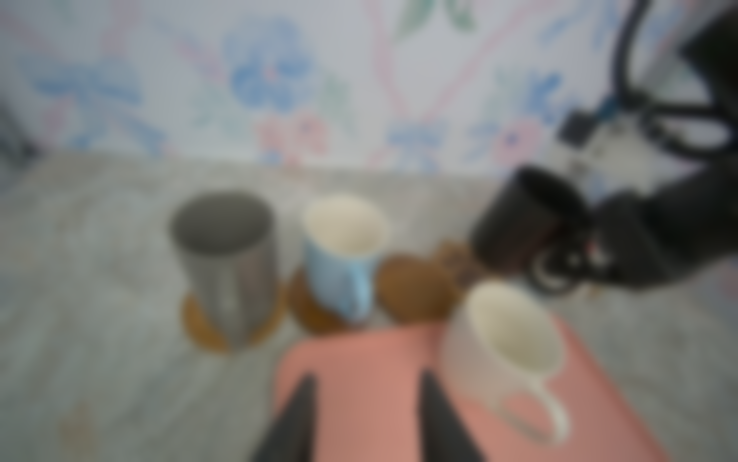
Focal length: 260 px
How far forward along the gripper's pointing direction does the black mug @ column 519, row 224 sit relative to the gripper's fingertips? Roughly 7.6 inches ahead of the tips.
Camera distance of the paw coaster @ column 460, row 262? Depth: 16.1 inches.
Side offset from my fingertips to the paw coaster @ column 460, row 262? Roughly 6.2 inches right for the paw coaster @ column 460, row 262.
